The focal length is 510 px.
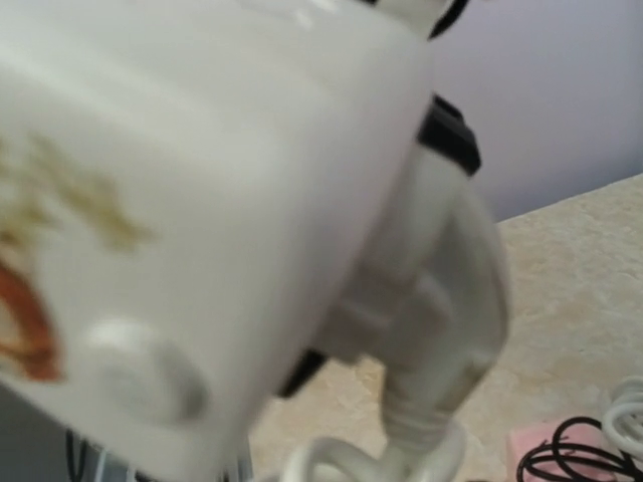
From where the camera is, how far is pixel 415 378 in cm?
7.6

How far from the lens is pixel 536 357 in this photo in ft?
1.520

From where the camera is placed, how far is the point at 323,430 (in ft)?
1.496

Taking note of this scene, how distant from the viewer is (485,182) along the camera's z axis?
715 millimetres

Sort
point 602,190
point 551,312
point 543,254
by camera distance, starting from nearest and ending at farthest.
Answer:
1. point 551,312
2. point 543,254
3. point 602,190

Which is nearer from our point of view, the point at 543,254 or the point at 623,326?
the point at 623,326

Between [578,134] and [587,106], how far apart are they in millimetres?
43

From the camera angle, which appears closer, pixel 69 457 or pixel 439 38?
pixel 69 457

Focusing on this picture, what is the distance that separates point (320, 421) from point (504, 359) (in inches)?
7.35

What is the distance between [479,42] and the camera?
0.627 m

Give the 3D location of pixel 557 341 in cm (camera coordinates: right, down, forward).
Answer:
(23.7, 9.9, 47.3)

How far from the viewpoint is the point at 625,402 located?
0.281m

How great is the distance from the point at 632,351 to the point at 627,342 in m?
0.013

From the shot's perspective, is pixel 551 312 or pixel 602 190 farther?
pixel 602 190

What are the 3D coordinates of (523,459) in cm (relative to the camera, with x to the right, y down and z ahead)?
(12.9, 13.6, 29.2)

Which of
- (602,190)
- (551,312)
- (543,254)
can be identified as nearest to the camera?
(551,312)

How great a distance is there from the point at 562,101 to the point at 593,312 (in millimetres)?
341

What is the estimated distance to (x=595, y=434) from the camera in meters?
0.309

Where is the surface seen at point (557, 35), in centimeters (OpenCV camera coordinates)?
(33.1, -28.3, 63.9)

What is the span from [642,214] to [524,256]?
18.7 centimetres

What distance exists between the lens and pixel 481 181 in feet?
2.342

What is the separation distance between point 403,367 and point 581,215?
0.680 meters

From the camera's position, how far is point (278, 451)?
0.446 meters
